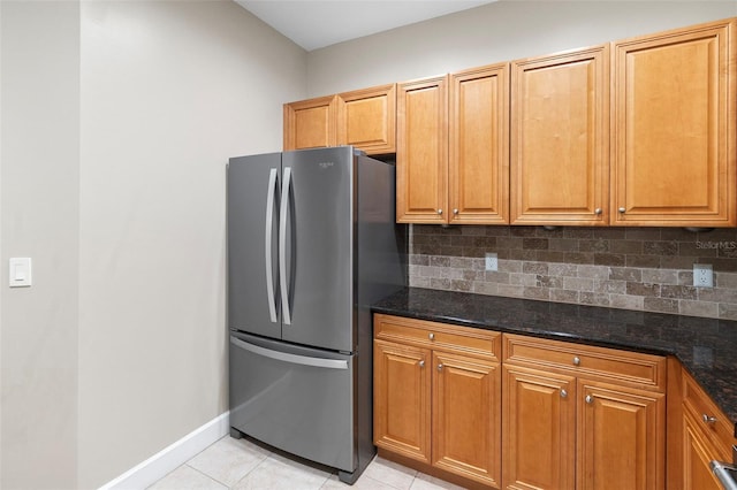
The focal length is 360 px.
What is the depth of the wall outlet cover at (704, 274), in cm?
189.7
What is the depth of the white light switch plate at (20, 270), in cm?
161.9
